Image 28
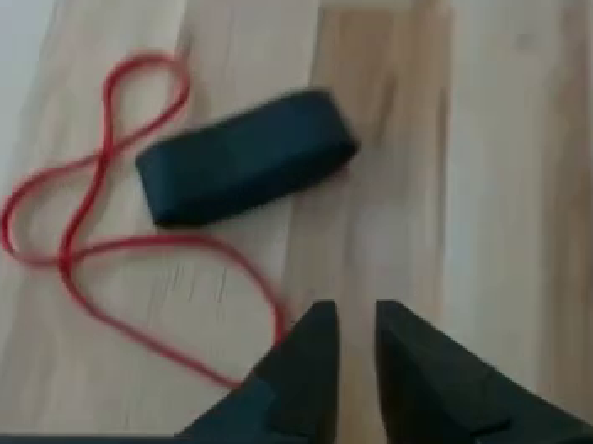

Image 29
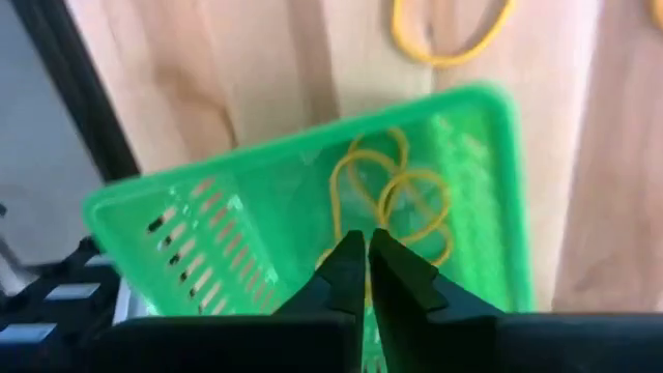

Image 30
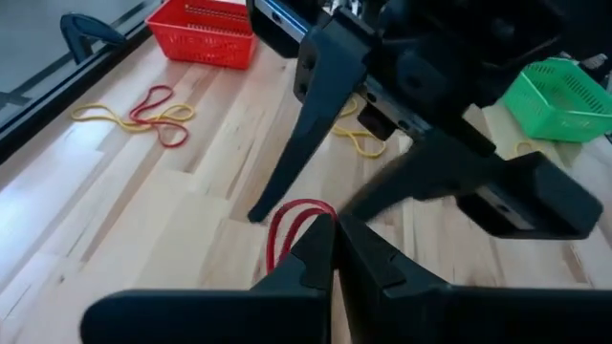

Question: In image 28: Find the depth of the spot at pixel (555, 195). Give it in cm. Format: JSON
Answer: {"answer_cm": 15.6}

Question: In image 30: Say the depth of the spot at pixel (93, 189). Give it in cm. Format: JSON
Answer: {"answer_cm": 29.8}

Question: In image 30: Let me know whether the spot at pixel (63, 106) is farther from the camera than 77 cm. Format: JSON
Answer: {"answer": false}

